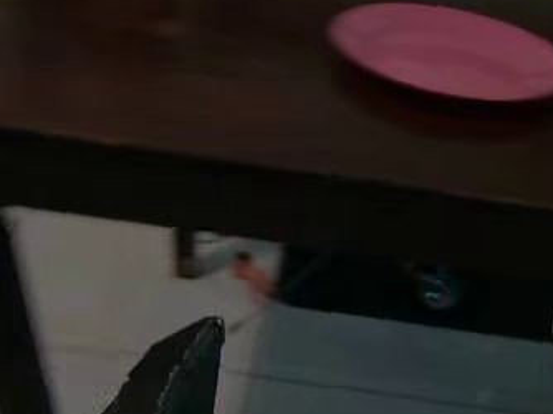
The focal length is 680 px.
measured depth of the spot at pixel column 370, row 80 (metres): 0.497
depth of the spot at pixel column 196, row 148 (metres): 0.403
the spot at pixel column 78, row 113 distance to camera (metres): 0.422
camera range to the spot at pixel column 293, row 149 (metres): 0.407
depth to the spot at pixel column 189, row 413 (metres): 0.090
the spot at pixel column 24, row 323 distance from lens (metres): 0.580
the spot at pixel column 255, row 159 depth estimate (metres): 0.397
